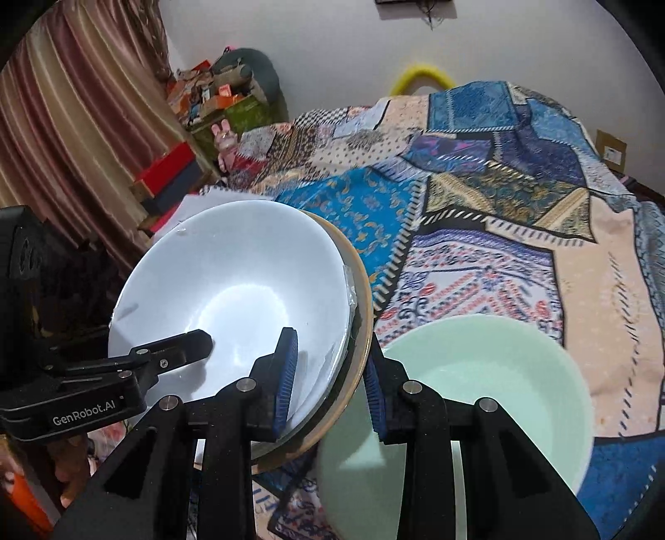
Point (258, 346) vs point (171, 132), which is nearer the lens?
point (258, 346)
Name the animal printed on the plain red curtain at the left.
The curtain isn't plain red and has no animal print; it has vertical stripes in brownish-red and tan tones.
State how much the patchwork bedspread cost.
The photo can't show what the patchwork bedspread cost.
Distance from camera: which is greater, point (345, 84) or the mint green bowl @ (491, 386)?
point (345, 84)
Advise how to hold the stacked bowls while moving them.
Grip the rims firmly together.
Looking at this photo, would you say point (170, 176) is nearer to the camera than point (345, 72)?
Yes.
Report the depth value at point (217, 77). (in millimeters) Number only.
1200
